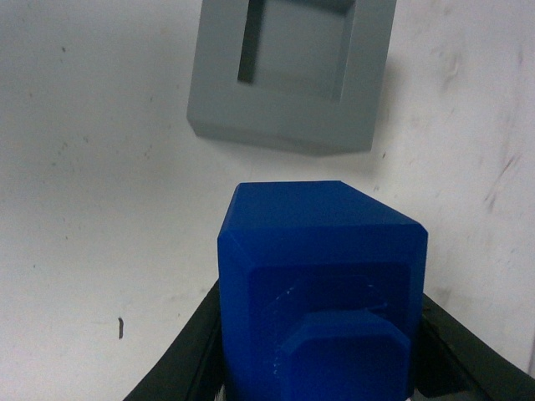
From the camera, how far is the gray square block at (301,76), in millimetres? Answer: 169mm
